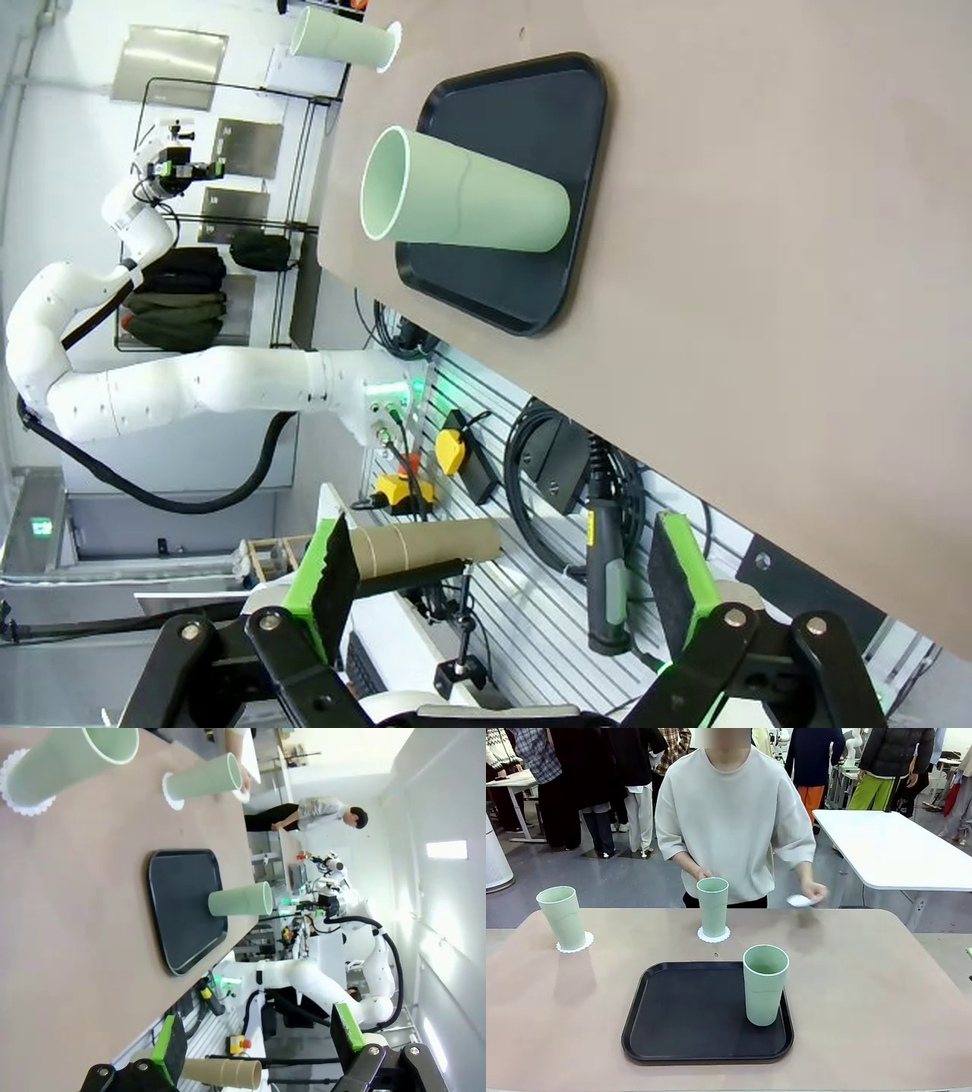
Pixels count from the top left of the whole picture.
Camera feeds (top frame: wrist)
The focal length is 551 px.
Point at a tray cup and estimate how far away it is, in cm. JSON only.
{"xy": [463, 192], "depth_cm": 38.4}
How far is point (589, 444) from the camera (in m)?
0.610
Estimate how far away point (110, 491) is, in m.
3.824
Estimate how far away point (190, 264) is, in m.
3.476
